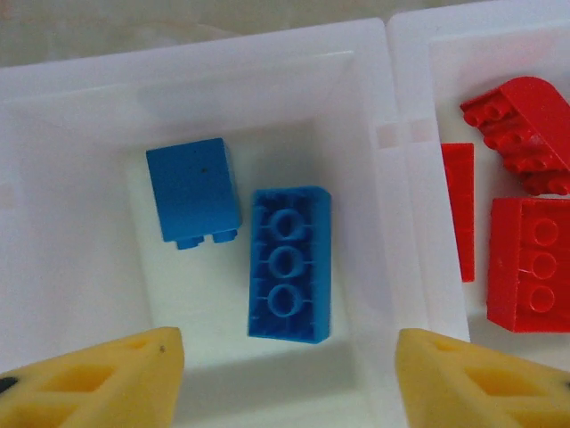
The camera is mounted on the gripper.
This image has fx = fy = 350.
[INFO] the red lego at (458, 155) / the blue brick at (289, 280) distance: 9.5 centimeters
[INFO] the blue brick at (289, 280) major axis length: 6.3 centimeters
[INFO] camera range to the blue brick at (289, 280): 14.7 centimeters
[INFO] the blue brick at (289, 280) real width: 3.4 centimeters
